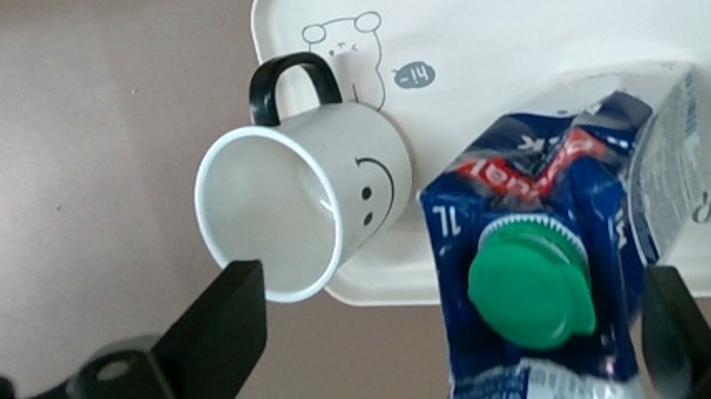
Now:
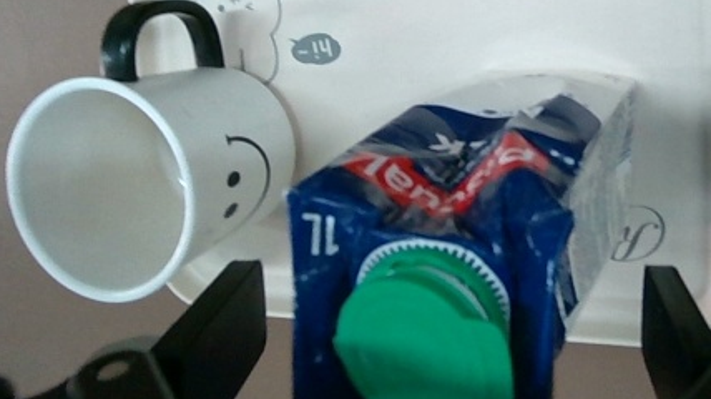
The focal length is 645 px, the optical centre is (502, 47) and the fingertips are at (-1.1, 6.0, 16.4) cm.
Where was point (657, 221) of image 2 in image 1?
out of view
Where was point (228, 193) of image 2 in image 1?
[364, 205]
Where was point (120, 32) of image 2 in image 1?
[261, 87]
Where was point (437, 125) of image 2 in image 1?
[521, 129]
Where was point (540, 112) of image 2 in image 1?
[599, 108]
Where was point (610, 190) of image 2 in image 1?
[680, 162]
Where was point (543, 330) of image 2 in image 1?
[612, 268]
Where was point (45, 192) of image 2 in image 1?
[225, 223]
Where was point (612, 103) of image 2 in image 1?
[664, 90]
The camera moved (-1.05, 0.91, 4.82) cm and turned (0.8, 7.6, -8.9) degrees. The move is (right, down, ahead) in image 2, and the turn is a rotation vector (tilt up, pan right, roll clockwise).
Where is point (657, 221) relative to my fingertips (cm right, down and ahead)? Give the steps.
In image 1: out of view, so can't triangulate
Depth by eye ≈ 29.9 cm
Right of the camera = (x - centre x) · depth / focal length = (657 - 502) · 29.9 / 645 = 7.2 cm
Down from the camera = (y - centre y) · depth / focal length = (221 - 47) · 29.9 / 645 = 8.1 cm
From the fingertips = (right, down, depth) - fingertips = (7.2, 8.1, 29.9) - (-1.1, 6.0, 16.4) = (8.3, 2.1, 13.5) cm
Would closing now pinch that exact spot? no
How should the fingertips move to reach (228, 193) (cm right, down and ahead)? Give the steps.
In image 1: (364, 205)
Lens distortion: small, but there's too little parallax to triangulate reliably
Depth by eye ≈ 28.4 cm
Right of the camera ≈ -12.2 cm
Down from the camera ≈ 6.5 cm
From the fingertips = (right, down, depth) - fingertips = (-12.2, 6.5, 28.4) - (-1.1, 6.0, 16.4) = (-11.1, 0.5, 12.0) cm
Would closing now pinch that exact spot? no
